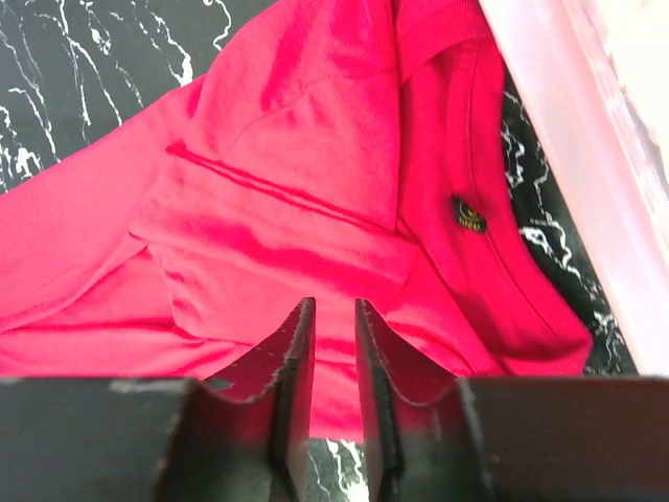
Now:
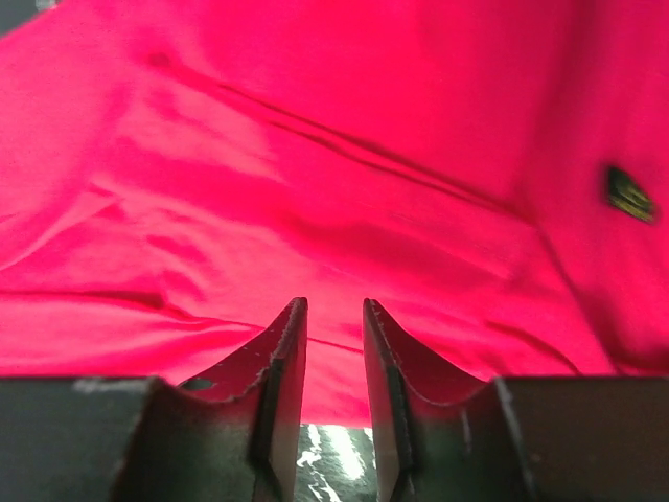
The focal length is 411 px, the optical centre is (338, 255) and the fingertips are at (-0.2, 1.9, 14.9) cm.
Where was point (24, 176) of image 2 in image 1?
[90, 233]
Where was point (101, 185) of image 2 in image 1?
[136, 232]
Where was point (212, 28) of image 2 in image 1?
[208, 129]
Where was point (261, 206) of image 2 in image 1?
[237, 241]
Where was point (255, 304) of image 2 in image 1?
[237, 323]
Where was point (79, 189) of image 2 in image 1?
[122, 237]
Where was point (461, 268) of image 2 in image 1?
[370, 278]
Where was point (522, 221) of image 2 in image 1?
[404, 240]
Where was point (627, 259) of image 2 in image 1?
[482, 263]
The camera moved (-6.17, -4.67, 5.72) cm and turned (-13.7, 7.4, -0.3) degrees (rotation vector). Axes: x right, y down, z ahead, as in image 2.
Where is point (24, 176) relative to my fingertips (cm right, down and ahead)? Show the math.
Match in image 1: (90, 233)
Lens distortion: small
With the camera's turn undone = (90, 233) rotated by (13.7, -7.4, 0.3) degrees = (-3, 122)
Disparity in y = 122 - 176 = -54 px
Pixels from centre = 122 - 255 = -133 px
Depth = (focal length × move down - pixels from centre × move ahead) / disparity = (411 × (-4.67) - (-133) × 5.72) / (-54) = (-1919.37 - (-760.76)) / (-54) = -1158.61 / (-54) = 21.5 cm
Right of the camera ≈ -16.7 cm
Down from the camera ≈ -4.2 cm
Offset = (right, down, depth) - fingertips = (-16.7, -4.2, 21.5) - (-0.2, 1.9, 14.9) = (-16.5, -6.1, 6.6) cm
If I closed now, would that point be between the fingertips? no
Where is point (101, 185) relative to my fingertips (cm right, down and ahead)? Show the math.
Match in image 1: (136, 232)
Lens distortion: small
With the camera's turn undone = (136, 232) rotated by (13.7, -7.4, 0.3) degrees = (54, 123)
Disparity in y = 123 - 185 = -62 px
Pixels from centre = 123 - 255 = -132 px
Depth = (focal length × move down - pixels from centre × move ahead) / disparity = (411 × (-4.67) - (-132) × 5.72) / (-62) = (-1919.37 - (-755.04)) / (-62) = -1164.33 / (-62) = 18.8 cm
Right of the camera = (x - centre x) × depth / focal length = (101 - 338) × 18.8 / 411 = -10.8 cm
Down from the camera = (y - centre y) × depth / focal length = (185 - 255) × 18.8 / 411 = -3.2 cm
Offset = (right, down, depth) - fingertips = (-10.8, -3.2, 18.8) - (-0.2, 1.9, 14.9) = (-10.6, -5.1, 3.9) cm
If I closed now, would that point be between the fingertips? no
